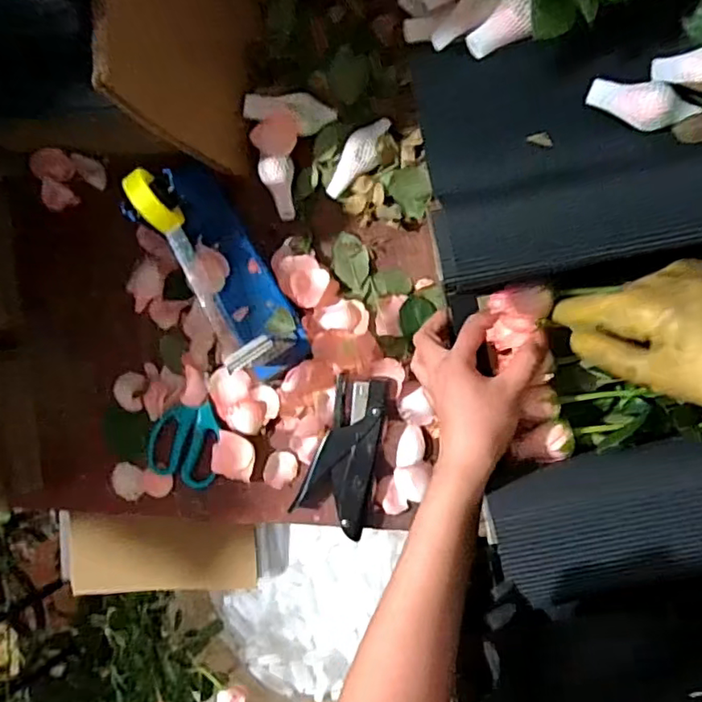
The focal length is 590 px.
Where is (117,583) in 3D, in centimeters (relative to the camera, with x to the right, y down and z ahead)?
(-26.9, 27.0, 69.0)

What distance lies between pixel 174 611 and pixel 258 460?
2.256 feet

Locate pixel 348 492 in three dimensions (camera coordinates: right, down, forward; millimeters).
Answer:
(-2, 135, 557)

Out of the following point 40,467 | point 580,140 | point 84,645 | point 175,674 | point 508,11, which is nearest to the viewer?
point 508,11

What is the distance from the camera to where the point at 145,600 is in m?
1.11

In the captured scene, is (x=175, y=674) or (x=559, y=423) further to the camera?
(x=175, y=674)

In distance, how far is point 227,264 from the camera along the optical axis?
55.4 cm

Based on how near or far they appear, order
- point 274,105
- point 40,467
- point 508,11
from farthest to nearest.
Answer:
point 40,467, point 274,105, point 508,11

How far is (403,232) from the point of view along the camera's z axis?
560 mm

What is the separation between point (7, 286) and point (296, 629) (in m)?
0.87

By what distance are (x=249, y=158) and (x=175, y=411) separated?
0.26m

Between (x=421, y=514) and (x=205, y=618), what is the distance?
908 millimetres

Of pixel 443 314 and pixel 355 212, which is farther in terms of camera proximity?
pixel 355 212

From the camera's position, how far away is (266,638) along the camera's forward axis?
3.873 feet

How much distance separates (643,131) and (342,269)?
27.7cm

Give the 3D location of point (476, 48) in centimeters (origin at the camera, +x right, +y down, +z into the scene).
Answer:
(8.9, -21.3, 42.6)

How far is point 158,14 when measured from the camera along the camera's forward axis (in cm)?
52.3

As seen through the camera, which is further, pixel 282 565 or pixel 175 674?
pixel 175 674

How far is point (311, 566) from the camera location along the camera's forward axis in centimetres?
115.8

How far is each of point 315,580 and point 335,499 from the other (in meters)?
0.68

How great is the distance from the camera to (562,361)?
1.533 feet

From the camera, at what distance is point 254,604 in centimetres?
117.6

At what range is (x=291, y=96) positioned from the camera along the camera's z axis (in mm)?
555
